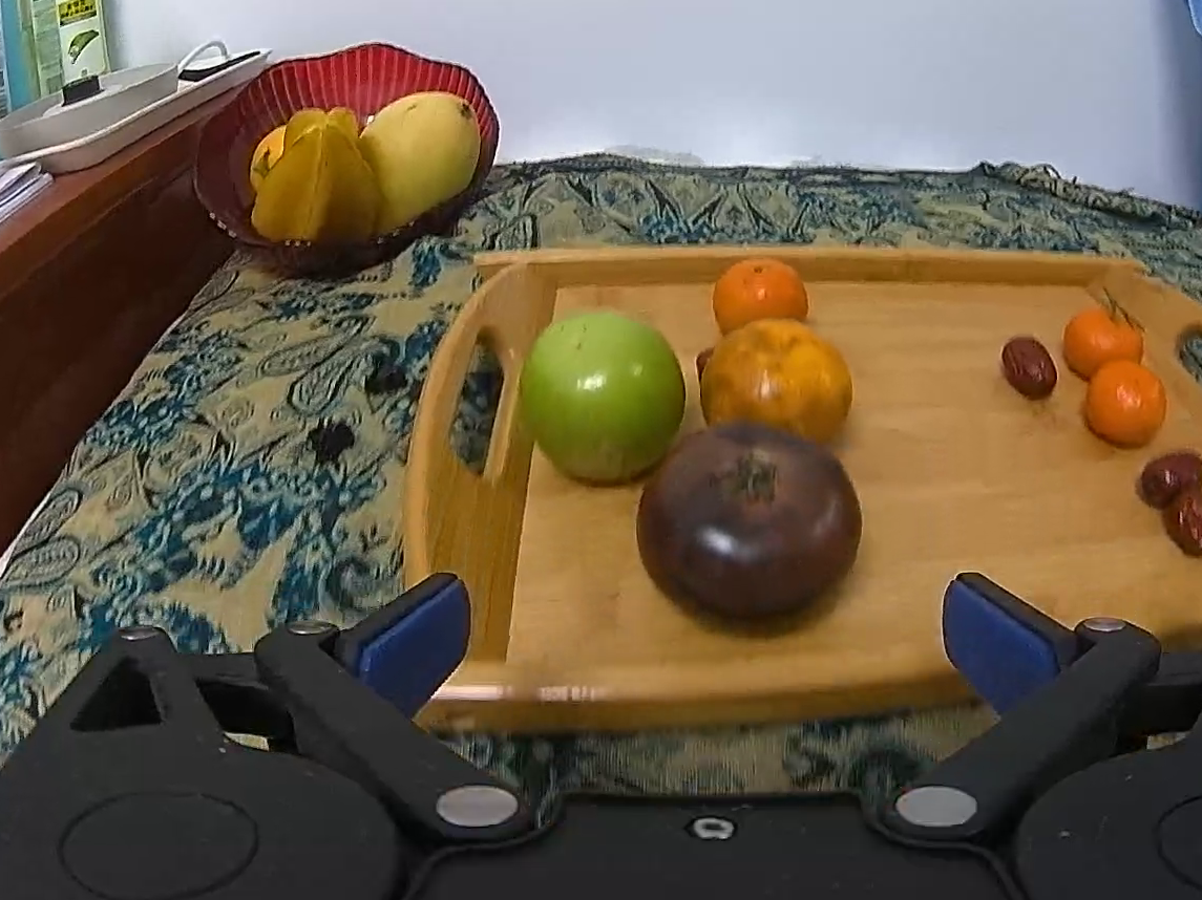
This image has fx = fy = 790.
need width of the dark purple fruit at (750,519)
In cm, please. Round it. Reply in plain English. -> The dark purple fruit at (750,519) has a width of 6 cm.
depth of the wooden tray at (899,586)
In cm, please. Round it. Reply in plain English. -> Looking through the camera, the wooden tray at (899,586) is about 24 cm away.
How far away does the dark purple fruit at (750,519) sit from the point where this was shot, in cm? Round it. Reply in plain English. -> In camera coordinates, the dark purple fruit at (750,519) has a depth of 21 cm.
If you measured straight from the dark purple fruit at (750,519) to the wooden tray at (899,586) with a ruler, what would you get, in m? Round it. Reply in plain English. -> The vector from the dark purple fruit at (750,519) to the wooden tray at (899,586) has a length of 0.07 m.
